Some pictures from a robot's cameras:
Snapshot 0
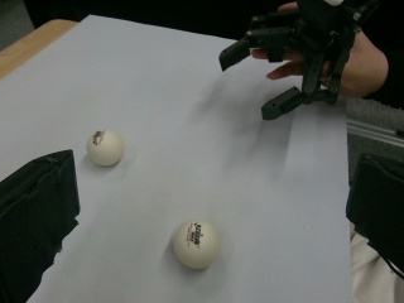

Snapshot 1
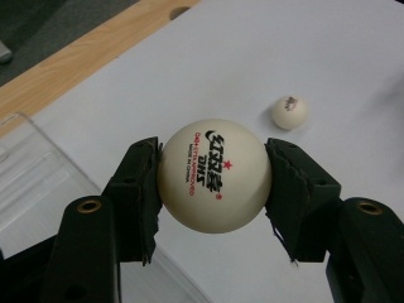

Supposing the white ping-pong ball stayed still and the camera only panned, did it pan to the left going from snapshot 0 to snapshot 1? yes
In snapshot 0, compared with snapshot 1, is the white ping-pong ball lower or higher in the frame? lower
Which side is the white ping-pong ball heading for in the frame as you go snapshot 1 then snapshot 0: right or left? left
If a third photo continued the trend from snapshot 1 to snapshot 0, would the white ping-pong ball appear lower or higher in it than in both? lower
